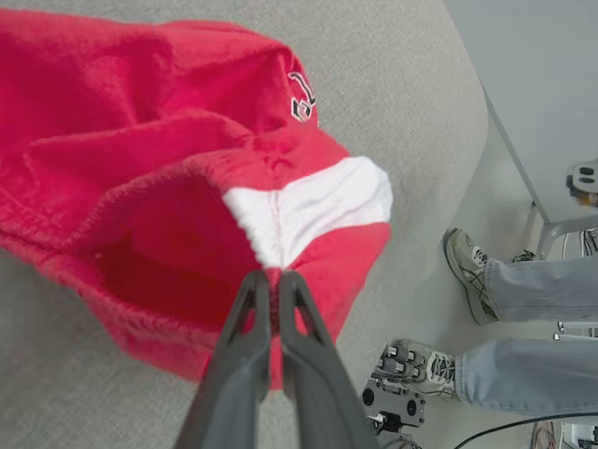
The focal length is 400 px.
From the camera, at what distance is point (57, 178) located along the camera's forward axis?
16.5 cm

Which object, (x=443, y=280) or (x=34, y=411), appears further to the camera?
(x=443, y=280)

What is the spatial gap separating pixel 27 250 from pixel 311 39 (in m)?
0.275

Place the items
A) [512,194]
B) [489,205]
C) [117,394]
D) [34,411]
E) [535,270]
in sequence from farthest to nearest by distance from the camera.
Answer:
[512,194] > [489,205] > [535,270] > [117,394] > [34,411]

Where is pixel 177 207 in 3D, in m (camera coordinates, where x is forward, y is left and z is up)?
(0.148, 0.045, 0.006)

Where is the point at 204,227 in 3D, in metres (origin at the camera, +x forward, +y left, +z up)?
(0.147, 0.035, -0.001)

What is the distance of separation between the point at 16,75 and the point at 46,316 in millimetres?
103

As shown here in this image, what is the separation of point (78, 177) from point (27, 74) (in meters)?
0.045

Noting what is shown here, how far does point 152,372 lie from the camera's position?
0.651 feet

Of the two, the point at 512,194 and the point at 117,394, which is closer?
the point at 117,394

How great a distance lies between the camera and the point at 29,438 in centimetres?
15.8

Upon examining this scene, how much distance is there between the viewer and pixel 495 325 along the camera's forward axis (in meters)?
1.141

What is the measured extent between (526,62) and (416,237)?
1.002m

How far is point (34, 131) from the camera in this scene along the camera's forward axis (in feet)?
0.554

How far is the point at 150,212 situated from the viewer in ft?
0.509

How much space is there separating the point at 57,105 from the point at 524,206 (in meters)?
1.650

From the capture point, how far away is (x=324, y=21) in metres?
0.349

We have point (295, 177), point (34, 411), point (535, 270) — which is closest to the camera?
point (295, 177)

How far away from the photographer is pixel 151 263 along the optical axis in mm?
174

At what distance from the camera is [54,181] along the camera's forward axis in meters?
0.165

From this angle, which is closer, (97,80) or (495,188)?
(97,80)

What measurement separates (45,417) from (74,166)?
10.9cm

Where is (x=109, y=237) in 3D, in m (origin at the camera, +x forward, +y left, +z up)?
(0.163, 0.078, -0.005)
